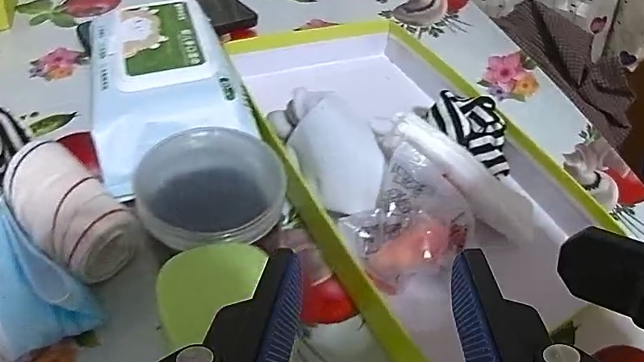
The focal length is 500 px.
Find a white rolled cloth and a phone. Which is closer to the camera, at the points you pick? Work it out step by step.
White rolled cloth: at (335, 146), depth ≈ 26.8 cm
Phone: at (224, 10), depth ≈ 44.8 cm
Comparison: 26.8 < 44.8
Closer: white rolled cloth
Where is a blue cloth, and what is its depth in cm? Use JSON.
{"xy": [28, 291], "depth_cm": 17.5}
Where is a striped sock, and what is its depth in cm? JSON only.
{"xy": [477, 122], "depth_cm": 32.8}
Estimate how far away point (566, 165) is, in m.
0.359
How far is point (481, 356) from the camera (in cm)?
8.8
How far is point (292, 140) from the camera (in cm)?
27.6
